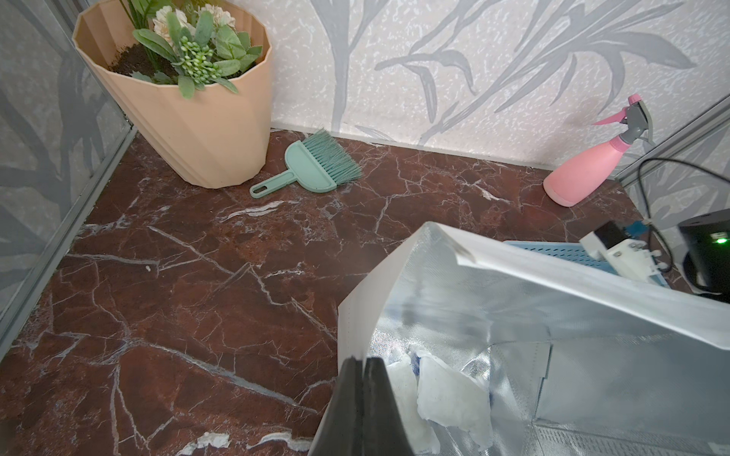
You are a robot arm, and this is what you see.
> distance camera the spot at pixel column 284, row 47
The spot at pixel column 284, row 47 sits 43.6 centimetres from the camera.
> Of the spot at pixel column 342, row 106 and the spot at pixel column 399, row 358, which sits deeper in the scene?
Seen from the camera, of the spot at pixel column 342, row 106 and the spot at pixel column 399, row 358 the further one is the spot at pixel column 342, row 106.
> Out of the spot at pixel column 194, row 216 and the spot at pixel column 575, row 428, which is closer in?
In the depth comparison of the spot at pixel column 194, row 216 and the spot at pixel column 575, row 428, the closer one is the spot at pixel column 575, row 428.
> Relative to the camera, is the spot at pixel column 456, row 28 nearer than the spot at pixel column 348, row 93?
Yes
